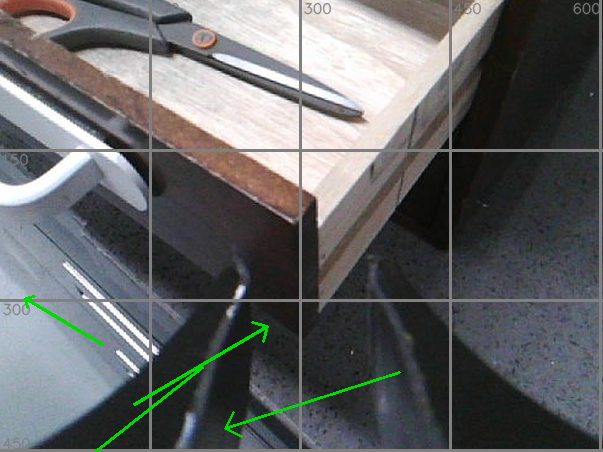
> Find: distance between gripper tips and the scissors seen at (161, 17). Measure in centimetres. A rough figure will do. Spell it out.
twenty centimetres
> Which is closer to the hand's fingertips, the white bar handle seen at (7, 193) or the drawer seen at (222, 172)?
the drawer
